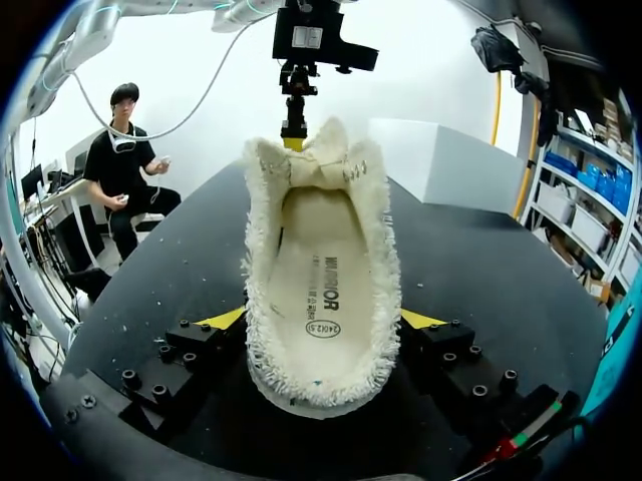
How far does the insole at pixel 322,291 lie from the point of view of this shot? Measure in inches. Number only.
5.0
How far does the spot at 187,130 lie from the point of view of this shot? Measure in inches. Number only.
48.2
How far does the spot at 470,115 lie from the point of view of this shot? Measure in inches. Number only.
48.5
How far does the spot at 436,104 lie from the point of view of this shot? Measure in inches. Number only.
47.8
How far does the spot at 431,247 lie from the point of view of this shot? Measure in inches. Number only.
8.6
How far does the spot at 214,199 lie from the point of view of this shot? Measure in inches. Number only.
11.7
